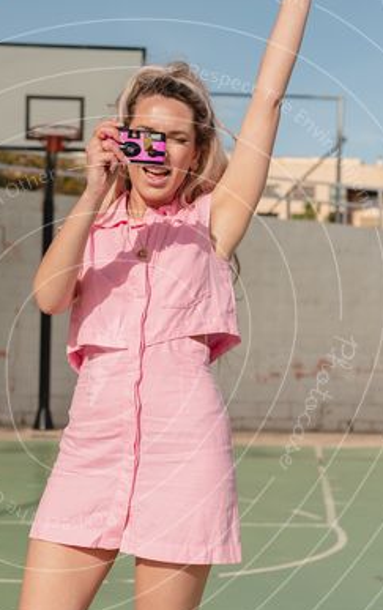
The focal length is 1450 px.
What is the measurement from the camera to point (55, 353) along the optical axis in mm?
21918

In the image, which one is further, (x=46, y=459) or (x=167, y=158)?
(x=46, y=459)

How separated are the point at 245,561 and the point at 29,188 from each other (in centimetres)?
1457

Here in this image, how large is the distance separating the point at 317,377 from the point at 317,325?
81 centimetres

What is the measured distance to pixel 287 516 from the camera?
12023 mm

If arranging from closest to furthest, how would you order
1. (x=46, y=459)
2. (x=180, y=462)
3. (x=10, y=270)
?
1. (x=180, y=462)
2. (x=46, y=459)
3. (x=10, y=270)

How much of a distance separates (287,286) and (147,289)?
18.9 metres

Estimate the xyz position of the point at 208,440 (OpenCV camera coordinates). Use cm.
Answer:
(4, 31, 332)

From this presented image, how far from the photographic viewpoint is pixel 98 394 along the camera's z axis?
132 inches

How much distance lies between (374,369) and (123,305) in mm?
19822

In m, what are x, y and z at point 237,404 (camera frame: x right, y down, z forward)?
(0.70, 1.52, 22.17)

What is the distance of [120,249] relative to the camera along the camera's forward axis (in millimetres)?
3419

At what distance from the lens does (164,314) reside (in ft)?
11.1

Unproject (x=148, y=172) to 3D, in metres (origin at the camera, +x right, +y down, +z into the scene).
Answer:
(-0.10, -0.31, 3.39)

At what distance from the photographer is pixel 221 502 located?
131 inches

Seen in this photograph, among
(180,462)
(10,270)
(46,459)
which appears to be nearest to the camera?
(180,462)

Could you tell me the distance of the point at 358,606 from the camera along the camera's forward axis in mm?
7790

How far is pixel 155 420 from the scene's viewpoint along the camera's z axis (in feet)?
10.9

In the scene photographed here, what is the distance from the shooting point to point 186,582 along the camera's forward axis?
3.31m

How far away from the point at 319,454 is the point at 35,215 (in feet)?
20.3

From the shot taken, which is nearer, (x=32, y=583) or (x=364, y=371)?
(x=32, y=583)

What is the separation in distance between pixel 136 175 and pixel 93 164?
198 millimetres

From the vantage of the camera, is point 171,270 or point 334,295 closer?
point 171,270
